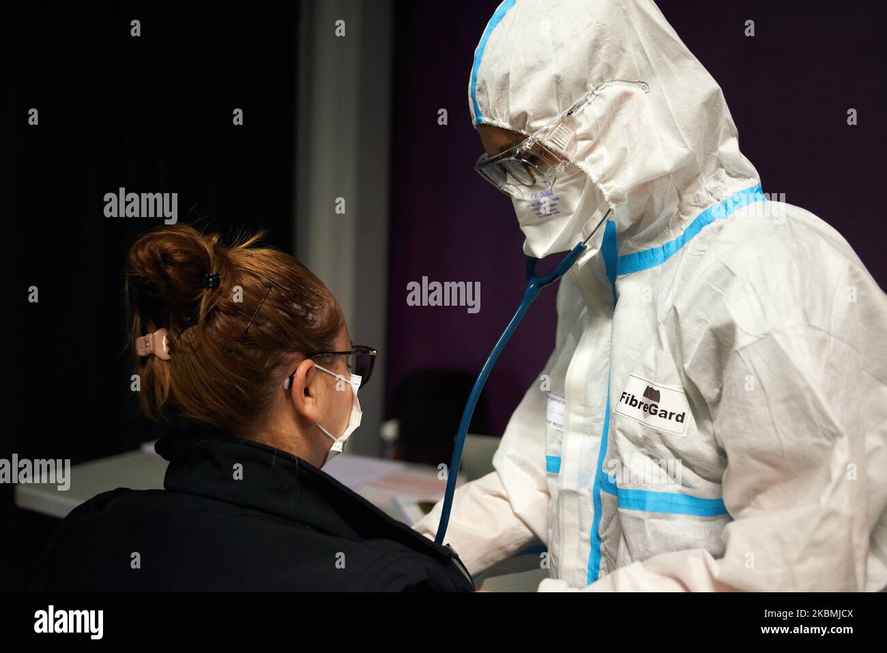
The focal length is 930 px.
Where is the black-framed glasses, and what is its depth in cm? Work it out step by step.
Pixel: (354, 362)
Opposite edges: (286, 377), (375, 358)
Apparent size = sqrt((375 - 286)^2 + (377 - 358)^2) = 91 px
Physical size: about 11.6 cm
Depth = focal length * physical size / apparent size = 930 * 11.6 / 91 = 118.5 cm
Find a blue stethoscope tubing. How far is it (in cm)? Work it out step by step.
Pixel: (493, 356)
Opposite edges: (434, 540), (611, 209)
Apparent size = sqrt((611 - 434)^2 + (540 - 209)^2) = 375 px
Physical size: about 46.1 cm
Depth = focal length * physical size / apparent size = 930 * 46.1 / 375 = 114.3 cm
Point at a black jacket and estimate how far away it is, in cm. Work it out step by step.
Pixel: (239, 529)
Opposite edges: (62, 526), (452, 551)
Apparent size = sqrt((452 - 62)^2 + (551 - 526)^2) = 391 px
Physical size: about 41.3 cm
Depth = focal length * physical size / apparent size = 930 * 41.3 / 391 = 98.2 cm
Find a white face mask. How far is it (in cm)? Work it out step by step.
Pixel: (351, 418)
Opposite edges: (331, 458), (352, 374)
Apparent size = sqrt((352 - 331)^2 + (458 - 374)^2) = 87 px
Physical size: about 11.0 cm
Depth = focal length * physical size / apparent size = 930 * 11.0 / 87 = 117.6 cm
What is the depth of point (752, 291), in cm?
93.0
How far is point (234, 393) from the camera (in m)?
1.04
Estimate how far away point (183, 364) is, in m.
1.04
